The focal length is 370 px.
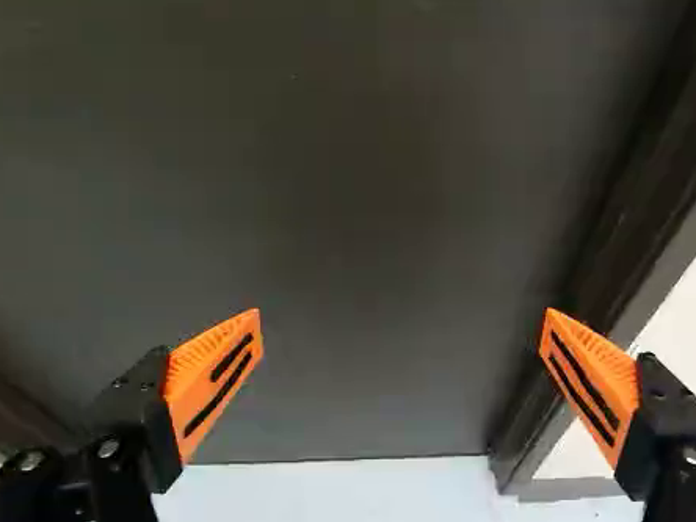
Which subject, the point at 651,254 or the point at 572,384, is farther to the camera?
the point at 651,254

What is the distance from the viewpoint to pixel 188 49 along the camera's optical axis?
0.312 meters

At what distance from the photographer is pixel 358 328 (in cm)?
56.5

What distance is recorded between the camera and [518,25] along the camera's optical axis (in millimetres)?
276

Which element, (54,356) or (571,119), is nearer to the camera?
(571,119)

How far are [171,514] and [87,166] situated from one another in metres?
0.820

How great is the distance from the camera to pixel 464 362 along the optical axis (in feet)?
2.049

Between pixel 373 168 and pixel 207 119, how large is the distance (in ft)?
0.528

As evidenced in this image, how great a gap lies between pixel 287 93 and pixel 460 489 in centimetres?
92.7

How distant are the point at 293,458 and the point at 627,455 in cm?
95.6

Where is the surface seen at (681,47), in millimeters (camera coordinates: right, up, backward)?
(278, 179, -267)

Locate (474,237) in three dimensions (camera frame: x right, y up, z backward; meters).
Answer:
(0.151, 0.028, -0.433)

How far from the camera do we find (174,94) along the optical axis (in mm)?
340

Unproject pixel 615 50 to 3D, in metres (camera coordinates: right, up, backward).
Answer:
(0.228, 0.180, -0.281)

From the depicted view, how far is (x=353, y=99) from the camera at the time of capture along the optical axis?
1.081 ft

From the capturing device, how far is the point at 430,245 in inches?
17.52

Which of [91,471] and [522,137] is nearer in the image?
[91,471]

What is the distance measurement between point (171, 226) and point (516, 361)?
0.555 metres

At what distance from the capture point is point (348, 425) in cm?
81.2

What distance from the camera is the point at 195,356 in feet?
0.490

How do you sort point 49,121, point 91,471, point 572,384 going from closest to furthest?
1. point 91,471
2. point 572,384
3. point 49,121

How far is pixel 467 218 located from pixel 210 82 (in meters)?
0.289

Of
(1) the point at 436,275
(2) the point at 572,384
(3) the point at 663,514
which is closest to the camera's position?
(3) the point at 663,514
